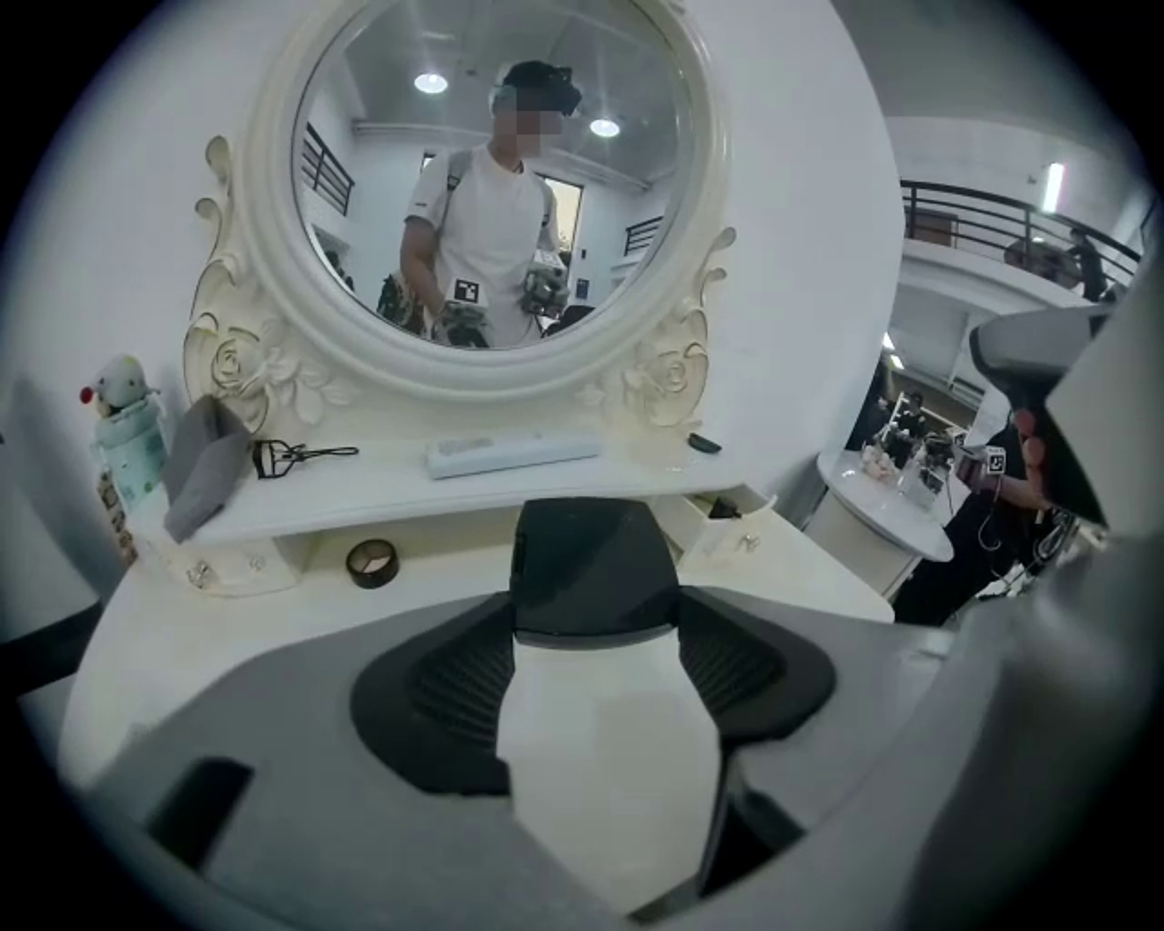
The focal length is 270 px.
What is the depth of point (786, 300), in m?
0.455
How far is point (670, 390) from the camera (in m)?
0.364
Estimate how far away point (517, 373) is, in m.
0.277
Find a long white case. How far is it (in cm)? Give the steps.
Position in the image: (511, 450)
Edges: (425, 462), (599, 440)
Size in the image = sqrt((599 - 425)^2 + (462 - 440)^2) = 175 px
Actual size: about 18.2 cm
Depth = focal length * actual size / size in the image = 270 * 18.2 / 175 = 28.1 cm
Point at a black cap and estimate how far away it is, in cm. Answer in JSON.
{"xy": [704, 444], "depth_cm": 41.0}
